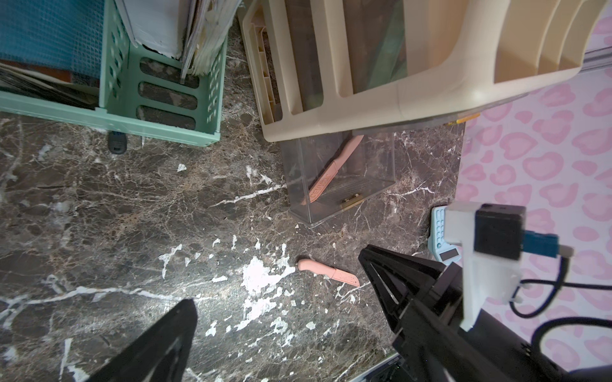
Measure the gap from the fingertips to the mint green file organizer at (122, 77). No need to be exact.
248 millimetres
